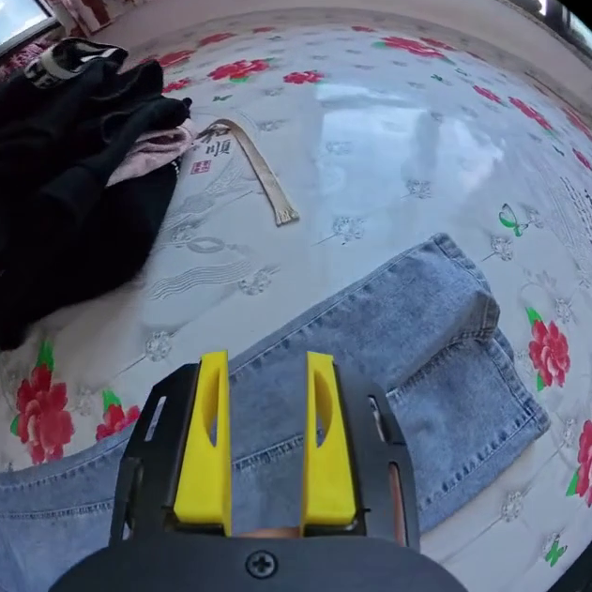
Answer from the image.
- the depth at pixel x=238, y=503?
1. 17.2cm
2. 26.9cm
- 1.
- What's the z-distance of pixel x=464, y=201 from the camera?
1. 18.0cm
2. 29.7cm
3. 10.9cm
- 2.
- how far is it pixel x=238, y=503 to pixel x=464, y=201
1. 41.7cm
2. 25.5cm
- 1.
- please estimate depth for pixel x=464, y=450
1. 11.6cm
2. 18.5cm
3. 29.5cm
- 2.
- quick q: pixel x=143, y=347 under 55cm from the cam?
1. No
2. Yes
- 2.
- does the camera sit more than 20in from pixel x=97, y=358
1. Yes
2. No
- 2.
